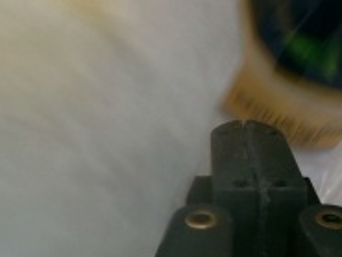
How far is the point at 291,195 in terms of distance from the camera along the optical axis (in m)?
0.076

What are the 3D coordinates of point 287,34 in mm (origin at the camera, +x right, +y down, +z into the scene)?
(27, -22, 90)

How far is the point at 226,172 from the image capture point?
3.29 inches

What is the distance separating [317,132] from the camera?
9.3 centimetres

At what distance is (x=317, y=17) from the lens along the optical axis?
0.273 feet

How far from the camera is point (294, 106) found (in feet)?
0.346

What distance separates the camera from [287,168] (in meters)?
0.083

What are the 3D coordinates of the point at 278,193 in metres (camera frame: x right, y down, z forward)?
(0.021, 0.013, 0.077)

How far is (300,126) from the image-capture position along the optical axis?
3.63 inches

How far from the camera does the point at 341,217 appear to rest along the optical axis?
0.068 meters

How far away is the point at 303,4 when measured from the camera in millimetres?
83
